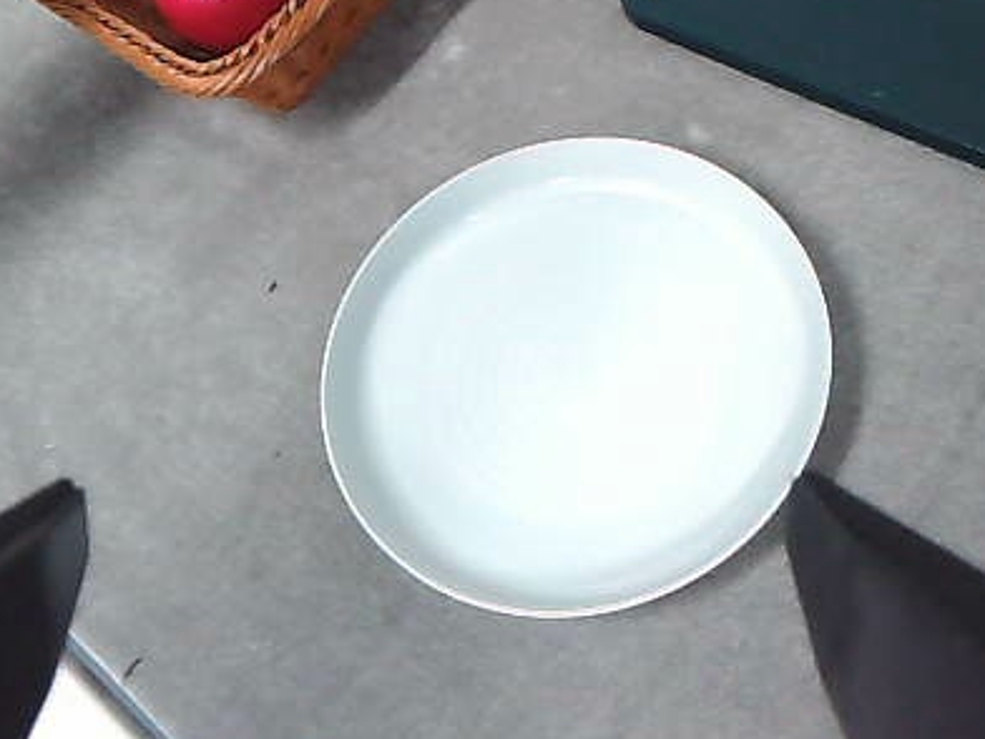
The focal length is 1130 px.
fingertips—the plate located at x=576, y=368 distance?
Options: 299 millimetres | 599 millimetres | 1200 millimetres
299 millimetres
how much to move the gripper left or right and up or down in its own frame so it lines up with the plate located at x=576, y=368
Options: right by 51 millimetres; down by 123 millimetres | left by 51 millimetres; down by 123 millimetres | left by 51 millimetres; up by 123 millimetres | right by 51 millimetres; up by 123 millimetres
right by 51 millimetres; down by 123 millimetres
